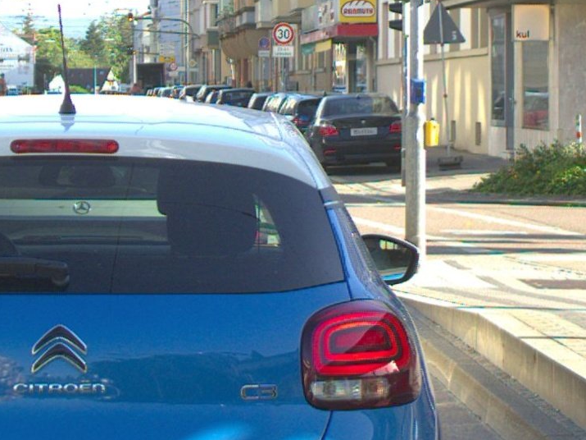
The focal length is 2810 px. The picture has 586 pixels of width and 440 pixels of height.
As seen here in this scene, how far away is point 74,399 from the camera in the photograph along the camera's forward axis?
19.2 feet

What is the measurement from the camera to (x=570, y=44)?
4924cm

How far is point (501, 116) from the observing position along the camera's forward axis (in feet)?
195

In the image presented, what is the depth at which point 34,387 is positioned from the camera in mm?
5862

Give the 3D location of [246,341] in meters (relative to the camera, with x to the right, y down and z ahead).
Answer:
(-0.10, 0.25, 5.95)

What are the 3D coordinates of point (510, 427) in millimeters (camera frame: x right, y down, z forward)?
(966, 916, 12632)

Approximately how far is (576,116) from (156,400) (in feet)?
144

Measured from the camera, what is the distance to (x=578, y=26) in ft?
160

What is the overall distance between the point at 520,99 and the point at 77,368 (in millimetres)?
50891

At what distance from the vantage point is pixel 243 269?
236 inches

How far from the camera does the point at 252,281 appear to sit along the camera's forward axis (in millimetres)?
6040

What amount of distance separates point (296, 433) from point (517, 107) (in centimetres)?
5082

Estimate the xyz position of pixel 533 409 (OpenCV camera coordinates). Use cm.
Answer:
(104, 81, 1231)

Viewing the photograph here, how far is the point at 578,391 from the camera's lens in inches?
479

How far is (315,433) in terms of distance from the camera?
5.90 metres
